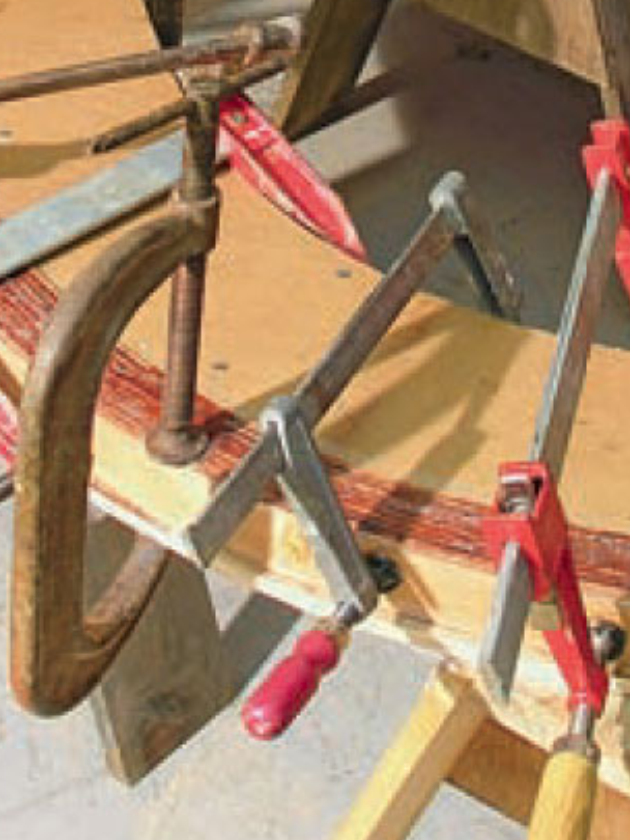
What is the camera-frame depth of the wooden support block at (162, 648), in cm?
374.8
